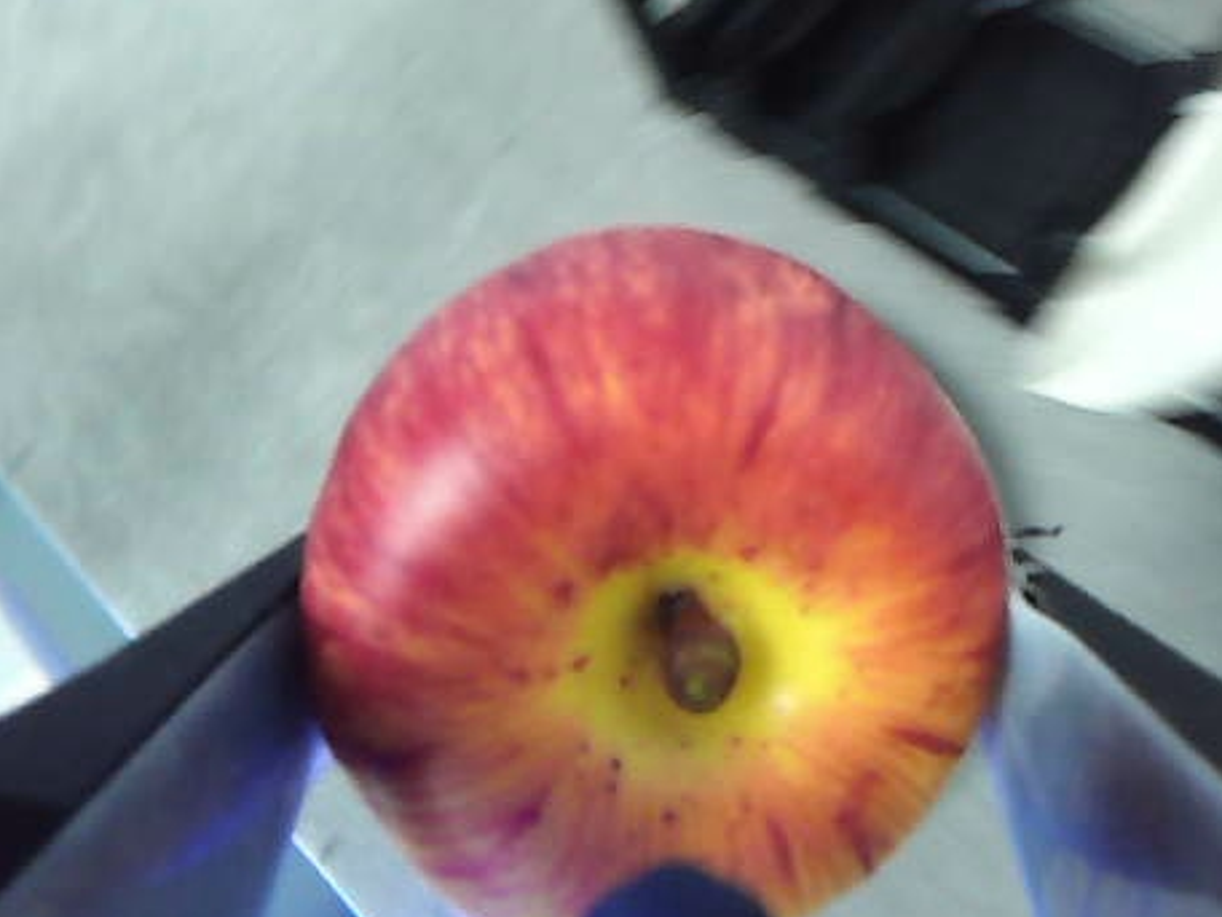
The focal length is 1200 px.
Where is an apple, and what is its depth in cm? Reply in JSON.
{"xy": [652, 591], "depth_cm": 10.8}
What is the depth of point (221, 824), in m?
0.107
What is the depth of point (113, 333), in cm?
53.1
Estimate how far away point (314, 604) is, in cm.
11.2
